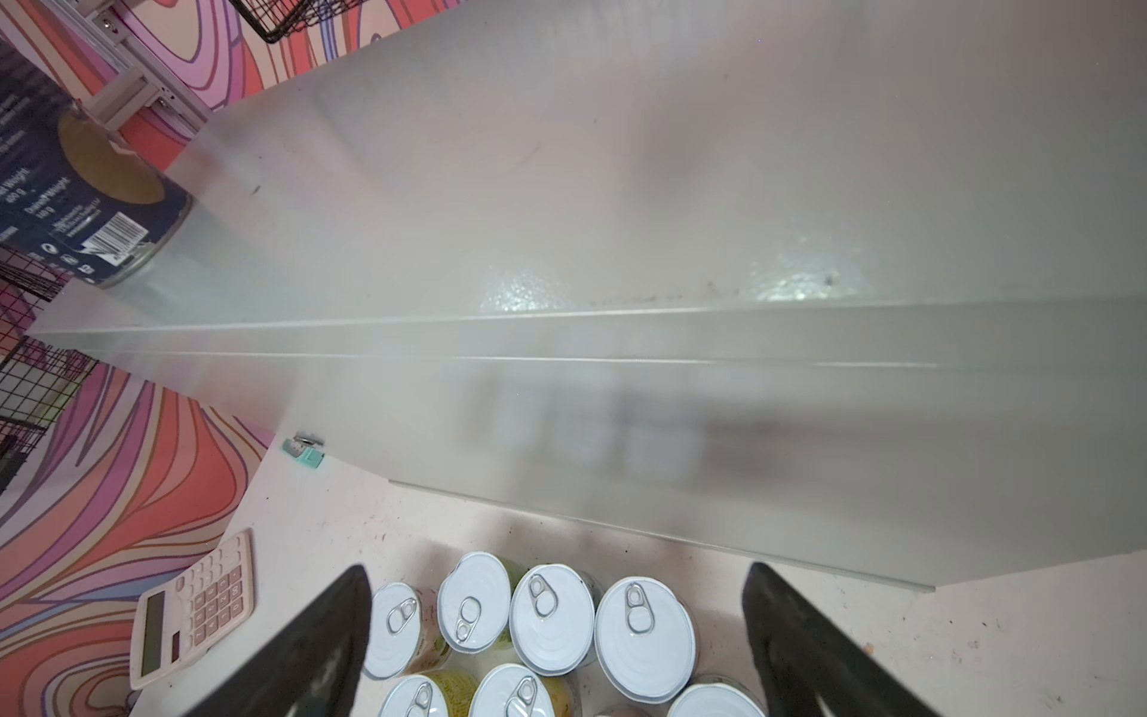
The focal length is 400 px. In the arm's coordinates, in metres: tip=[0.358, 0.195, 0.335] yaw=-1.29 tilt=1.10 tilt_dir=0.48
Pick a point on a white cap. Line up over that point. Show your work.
White cap: at (643, 628)
Going straight down, the gripper lands at: (676, 628)
Offset right in the image ≈ -0.024 m
Offset up in the image ≈ 0.000 m
Image right, in the arm's axes = (cos(yaw), sin(yaw)) = (cos(-1.29), sin(-1.29)) = (0.277, -0.961)
Image up, in the arm's axes = (-sin(yaw), cos(yaw)) = (0.961, 0.277)
Move = offset right × image right + offset up × image up = -0.024 × (0.277, -0.961) + 0.000 × (0.961, 0.277) = (-0.007, 0.023) m
Goal = tip + move = (0.358, 0.195) + (-0.007, 0.023) = (0.351, 0.218) m
Length of the move = √((-0.007)² + 0.023²) = 0.024 m
Already lined up (within 0.02 m)? 0.024 ≥ 0.02, so no
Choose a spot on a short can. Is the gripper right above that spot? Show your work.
Short can: at (408, 648)
Going straight down, the gripper lands at: (676, 628)
Offset right in the image ≈ -0.237 m
Offset up in the image ≈ -0.010 m
Image right, in the arm's axes = (cos(yaw), sin(yaw)) = (cos(-1.29), sin(-1.29)) = (0.277, -0.961)
Image up, in the arm's axes = (-sin(yaw), cos(yaw)) = (0.961, 0.277)
Move = offset right × image right + offset up × image up = -0.237 × (0.277, -0.961) + (-0.010) × (0.961, 0.277) = (-0.075, 0.225) m
Goal = tip + move = (0.358, 0.195) + (-0.075, 0.225) = (0.283, 0.420) m
Length of the move = √((-0.075)² + 0.225²) = 0.237 m
Lined up (within 0.02 m)? 0.237 ≥ 0.02, so no
